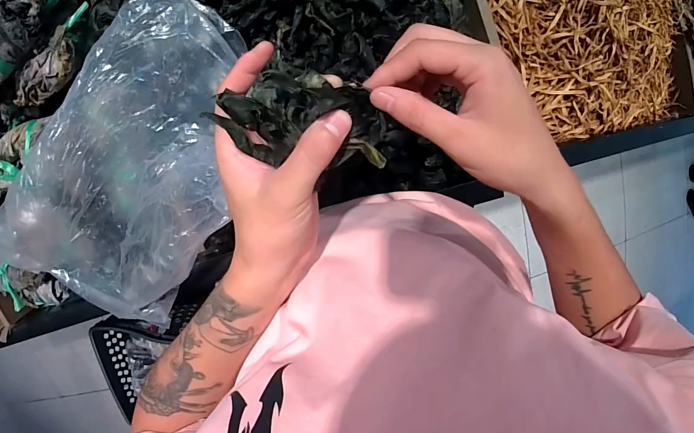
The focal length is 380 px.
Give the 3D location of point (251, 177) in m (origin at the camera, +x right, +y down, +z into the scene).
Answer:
(-0.056, -0.024, 0.218)

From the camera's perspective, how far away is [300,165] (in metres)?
0.204

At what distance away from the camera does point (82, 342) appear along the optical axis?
1.434m

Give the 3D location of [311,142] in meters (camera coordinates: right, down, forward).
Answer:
(-0.019, -0.041, 0.202)

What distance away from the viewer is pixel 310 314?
25.7 cm

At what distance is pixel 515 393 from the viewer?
154 millimetres

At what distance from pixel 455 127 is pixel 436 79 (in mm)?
76

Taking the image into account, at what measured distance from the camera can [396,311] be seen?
231 mm

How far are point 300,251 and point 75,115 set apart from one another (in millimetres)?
226

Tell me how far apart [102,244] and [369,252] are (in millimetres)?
299

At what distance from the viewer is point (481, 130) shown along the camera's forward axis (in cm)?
18.9

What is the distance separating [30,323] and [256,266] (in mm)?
516

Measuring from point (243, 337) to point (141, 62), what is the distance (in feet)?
0.761

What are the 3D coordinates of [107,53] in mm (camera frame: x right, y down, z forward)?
(-185, -137, 234)

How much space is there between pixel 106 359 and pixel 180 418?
0.857 meters

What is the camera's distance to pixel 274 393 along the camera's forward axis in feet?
0.649

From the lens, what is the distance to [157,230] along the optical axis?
310mm

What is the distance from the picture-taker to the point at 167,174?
29.6 cm
